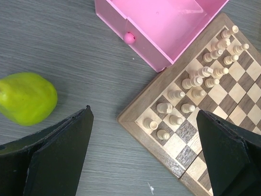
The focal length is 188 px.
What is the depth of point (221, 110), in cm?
33.8
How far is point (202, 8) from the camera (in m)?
0.37
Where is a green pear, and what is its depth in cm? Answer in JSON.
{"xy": [25, 98], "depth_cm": 21.7}
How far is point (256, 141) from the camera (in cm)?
8.3
